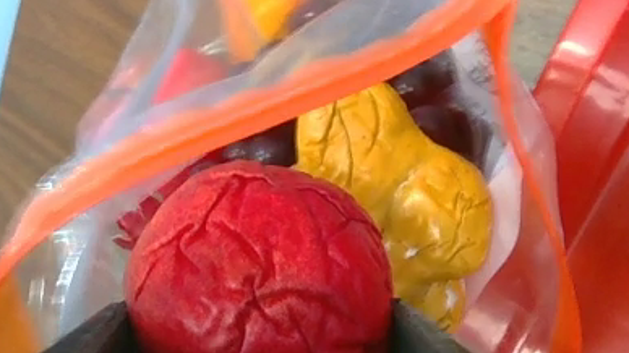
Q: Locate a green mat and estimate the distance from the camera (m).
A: No green mat in view, so I can't say.
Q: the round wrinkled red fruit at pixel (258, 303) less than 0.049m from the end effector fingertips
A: yes
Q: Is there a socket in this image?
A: no
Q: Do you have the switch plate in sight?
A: no
